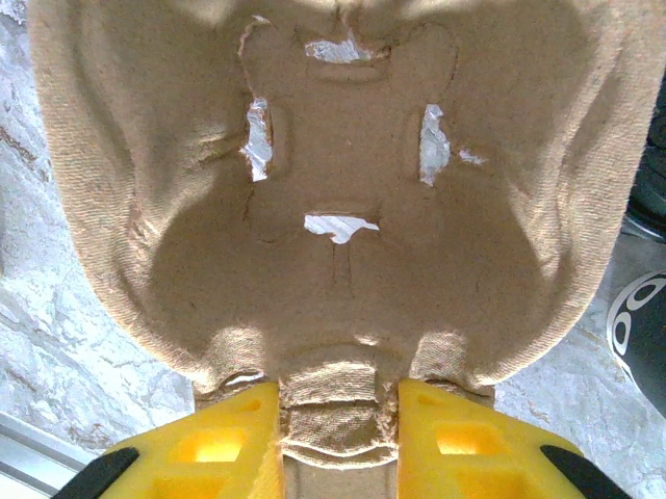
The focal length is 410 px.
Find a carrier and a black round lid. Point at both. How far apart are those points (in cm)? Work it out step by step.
Carrier: pixel (333, 156), depth ≈ 9.8 cm
Black round lid: pixel (640, 322), depth ≈ 17.4 cm
Offset across the image ≈ 14.3 cm
Depth offset = 17.4 - 9.8 = 7.6 cm
Total distance = √(offset across the image² + depth offset²) = √(14.3² + 7.6²) = 16.2 cm
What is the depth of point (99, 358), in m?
0.275
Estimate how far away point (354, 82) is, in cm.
9.3
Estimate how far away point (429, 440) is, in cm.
6.6
